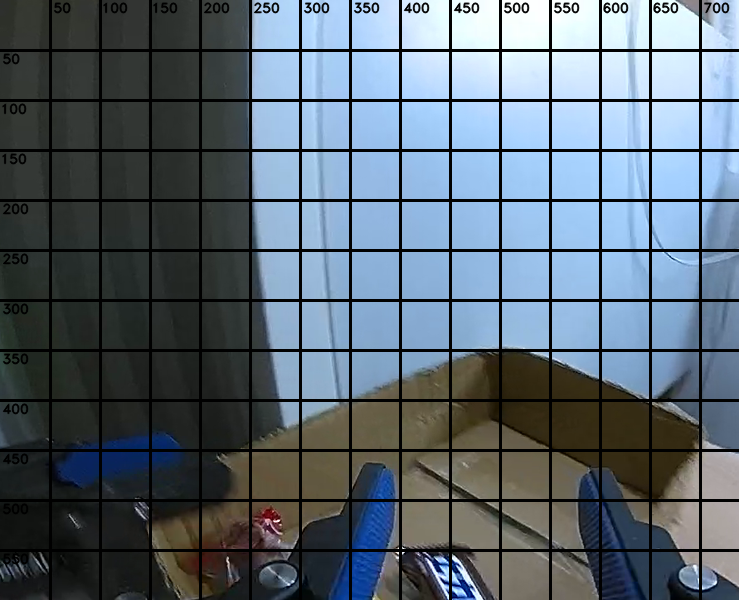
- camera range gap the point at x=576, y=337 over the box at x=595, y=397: 15.5 centimetres
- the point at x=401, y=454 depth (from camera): 31.5 centimetres
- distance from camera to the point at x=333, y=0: 22.7 centimetres
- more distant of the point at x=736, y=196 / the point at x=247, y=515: the point at x=736, y=196
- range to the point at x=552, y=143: 35.8 centimetres
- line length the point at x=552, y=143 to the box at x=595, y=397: 19.4 centimetres
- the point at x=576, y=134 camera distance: 37.2 centimetres
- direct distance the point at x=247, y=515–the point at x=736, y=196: 70.2 centimetres
